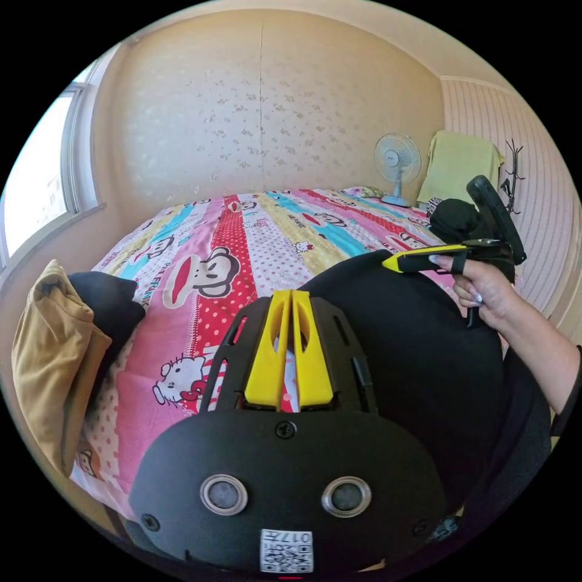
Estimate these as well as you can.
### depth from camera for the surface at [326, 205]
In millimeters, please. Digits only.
1005

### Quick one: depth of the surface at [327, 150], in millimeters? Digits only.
1244

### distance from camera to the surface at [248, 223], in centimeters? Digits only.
66.8

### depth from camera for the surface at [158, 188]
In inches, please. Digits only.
41.0

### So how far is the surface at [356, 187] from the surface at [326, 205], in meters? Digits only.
0.838

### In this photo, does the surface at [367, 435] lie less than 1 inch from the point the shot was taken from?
nope

